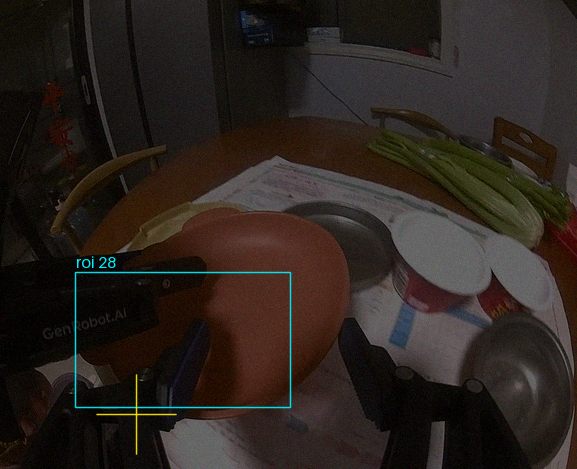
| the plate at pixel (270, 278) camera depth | 15.9 cm. |
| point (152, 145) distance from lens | 114.2 cm. |
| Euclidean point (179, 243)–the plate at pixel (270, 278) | 6.8 cm. |
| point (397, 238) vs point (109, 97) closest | Point (397, 238). |
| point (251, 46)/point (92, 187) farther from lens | Point (251, 46). |
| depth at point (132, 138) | 117.5 cm. |
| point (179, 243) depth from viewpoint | 16.7 cm. |
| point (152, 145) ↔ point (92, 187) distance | 65.8 cm. |
